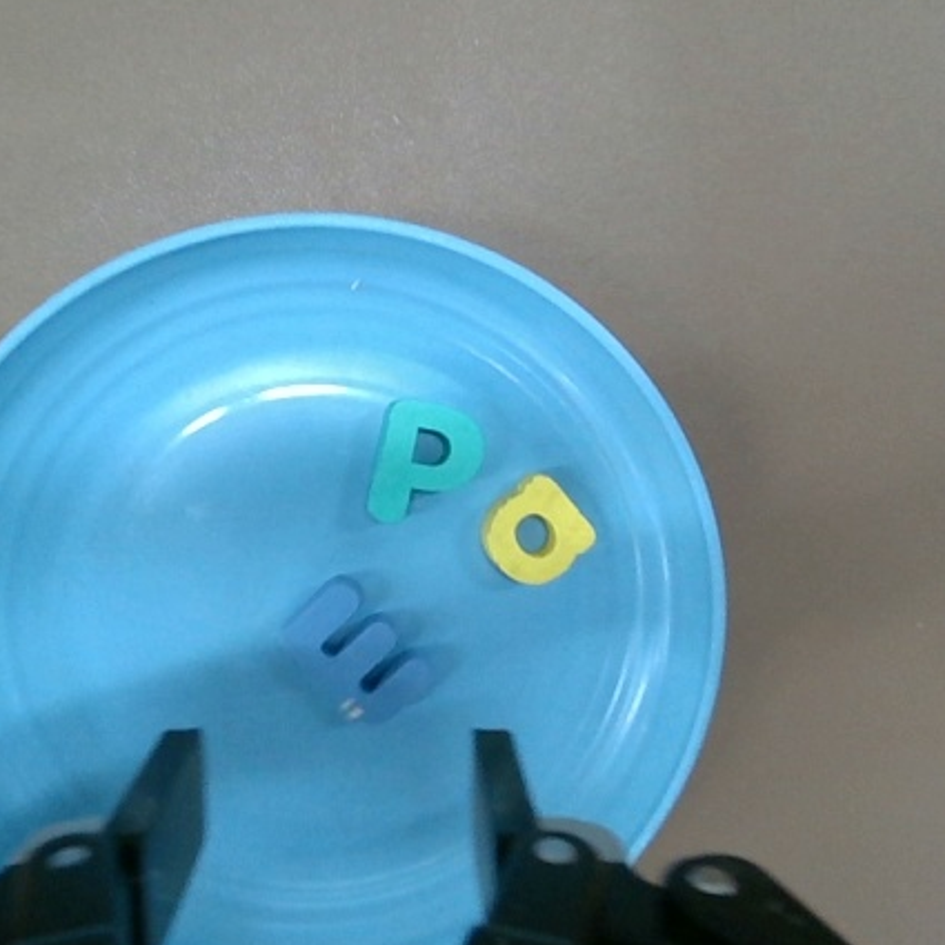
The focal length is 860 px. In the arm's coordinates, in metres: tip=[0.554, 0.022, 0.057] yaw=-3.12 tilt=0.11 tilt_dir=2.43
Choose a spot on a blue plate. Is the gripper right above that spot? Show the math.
Blue plate: at (138, 488)
Where the gripper would land: (331, 657)
Error right in the image ~ -0.046 m
Error up in the image ~ 0.045 m
Image right, in the arm's axes = (cos(yaw), sin(yaw)) = (cos(-3.12), sin(-3.12)) = (-1.000, -0.022)
Image up, in the arm's axes = (-sin(yaw), cos(yaw)) = (0.022, -1.000)
Move = error right * image right + error up * image up = -0.046 * (-1.000, -0.022) + 0.045 * (0.022, -1.000) = (0.047, -0.044) m
Goal = tip + move = (0.554, 0.022) + (0.047, -0.044) = (0.601, -0.022) m
Length of the move = sqrt(0.047**2 + (-0.044)**2) = 0.064 m
Lined up (within 0.02 m)? 0.064 >= 0.02, so no
